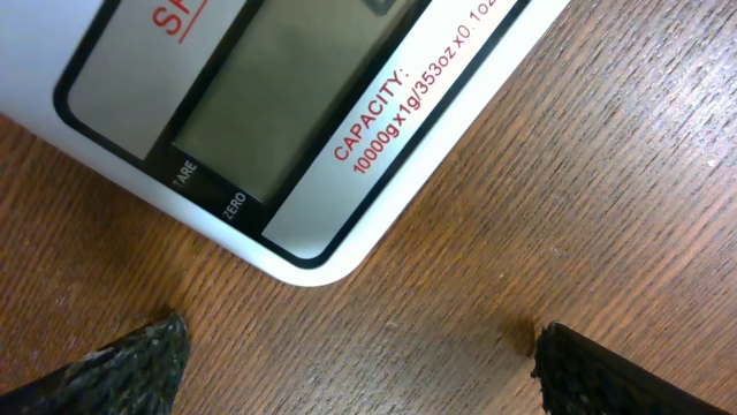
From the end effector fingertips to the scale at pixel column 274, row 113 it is 60 millimeters.
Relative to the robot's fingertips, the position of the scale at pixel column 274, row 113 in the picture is higher.
